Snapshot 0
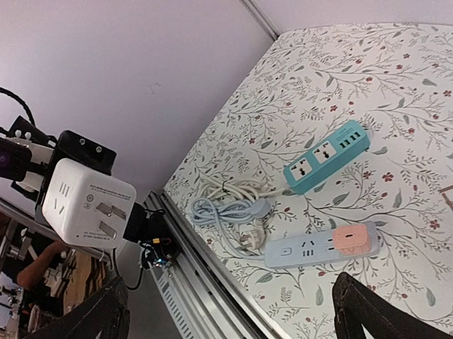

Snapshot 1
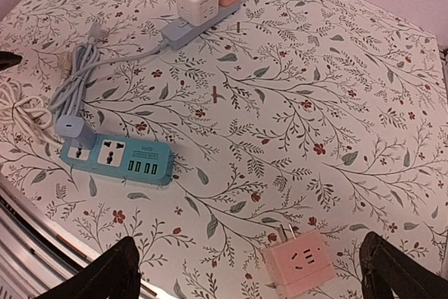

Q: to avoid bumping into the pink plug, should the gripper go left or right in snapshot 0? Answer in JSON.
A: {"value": "left"}
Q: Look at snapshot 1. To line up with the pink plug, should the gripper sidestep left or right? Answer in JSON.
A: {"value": "right"}
